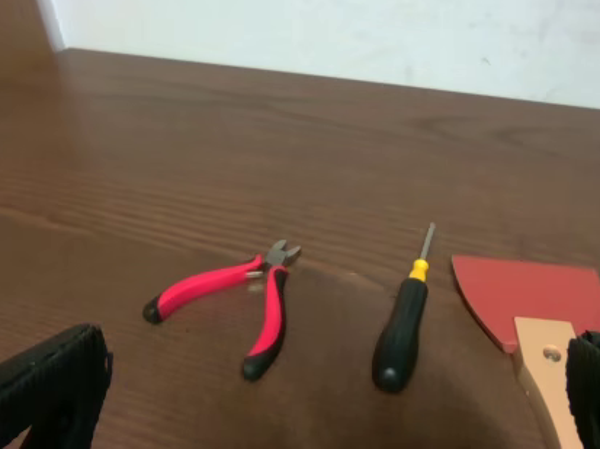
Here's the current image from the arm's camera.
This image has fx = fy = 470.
[request] With sorted(objs, key=lambda o: o.x), would the rounded orange-red blade appear before or after a detection at the image's centre column?
[reply] after
[request] To tow the rounded orange-red blade toward the nearer side edge of the picture, do you pull it left?
[reply] no
